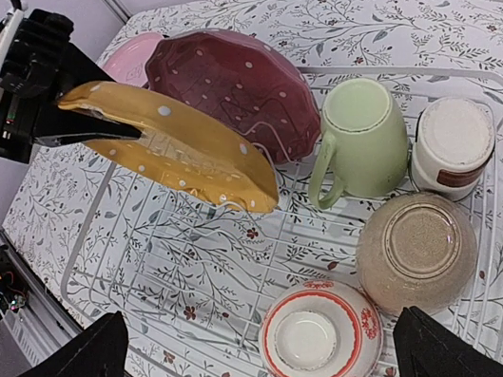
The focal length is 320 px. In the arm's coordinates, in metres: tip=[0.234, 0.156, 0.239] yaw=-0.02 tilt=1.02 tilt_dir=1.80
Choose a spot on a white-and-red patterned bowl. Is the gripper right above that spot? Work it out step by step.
White-and-red patterned bowl: at (321, 339)
Spot straight below the gripper: (339, 332)
Gap right in the picture ≈ -0.013 m
Gap up in the picture ≈ -0.004 m
Picture right, in the arm's axes = (cos(yaw), sin(yaw)) = (cos(-0.02), sin(-0.02)) = (1.000, -0.020)
Picture up, in the arm's axes = (-sin(yaw), cos(yaw)) = (0.020, 1.000)
Move = gap right × picture right + gap up × picture up = -0.013 × (1.000, -0.020) + (-0.004) × (0.020, 1.000) = (-0.013, -0.004) m
New position = tip + move = (0.234, 0.156) + (-0.013, -0.004) = (0.221, 0.152) m
Distance to move = √((-0.013)² + (-0.004)²) = 0.014 m
Lined up (within 0.02 m)? 0.014 < 0.02, so yes
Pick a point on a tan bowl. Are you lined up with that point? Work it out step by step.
Tan bowl: at (416, 258)
Spot straight below the gripper: (339, 332)
Gap right in the picture ≈ 0.064 m
Gap up in the picture ≈ 0.045 m
Picture right, in the arm's axes = (cos(yaw), sin(yaw)) = (cos(-0.02), sin(-0.02)) = (1.000, -0.020)
Picture up, in the arm's axes = (-sin(yaw), cos(yaw)) = (0.020, 1.000)
Move = gap right × picture right + gap up × picture up = 0.064 × (1.000, -0.020) + 0.045 × (0.020, 1.000) = (0.065, 0.044) m
New position = tip + move = (0.234, 0.156) + (0.065, 0.044) = (0.299, 0.200) m
Distance to move = √(0.065² + 0.044²) = 0.078 m
Lined up (within 0.02 m)? 0.078 ≥ 0.02, so no
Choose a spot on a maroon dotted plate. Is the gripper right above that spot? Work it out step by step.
Maroon dotted plate: at (223, 73)
Spot straight below the gripper: (339, 332)
Gap right in the picture ≈ -0.069 m
Gap up in the picture ≈ 0.230 m
Picture right, in the arm's axes = (cos(yaw), sin(yaw)) = (cos(-0.02), sin(-0.02)) = (1.000, -0.020)
Picture up, in the arm's axes = (-sin(yaw), cos(yaw)) = (0.020, 1.000)
Move = gap right × picture right + gap up × picture up = -0.069 × (1.000, -0.020) + 0.230 × (0.020, 1.000) = (-0.064, 0.231) m
New position = tip + move = (0.234, 0.156) + (-0.064, 0.231) = (0.170, 0.387) m
Distance to move = √((-0.064)² + 0.231²) = 0.240 m
Lined up (within 0.02 m)? 0.240 ≥ 0.02, so no
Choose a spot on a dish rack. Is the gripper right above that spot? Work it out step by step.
Dish rack: at (194, 271)
Spot straight below the gripper: (339, 332)
Gap right in the picture ≈ -0.182 m
Gap up in the picture ≈ 0.081 m
Picture right, in the arm's axes = (cos(yaw), sin(yaw)) = (cos(-0.02), sin(-0.02)) = (1.000, -0.020)
Picture up, in the arm's axes = (-sin(yaw), cos(yaw)) = (0.020, 1.000)
Move = gap right × picture right + gap up × picture up = -0.182 × (1.000, -0.020) + 0.081 × (0.020, 1.000) = (-0.180, 0.085) m
New position = tip + move = (0.234, 0.156) + (-0.180, 0.085) = (0.054, 0.241) m
Distance to move = √((-0.180)² + 0.085²) = 0.199 m
Lined up (within 0.02 m)? 0.199 ≥ 0.02, so no
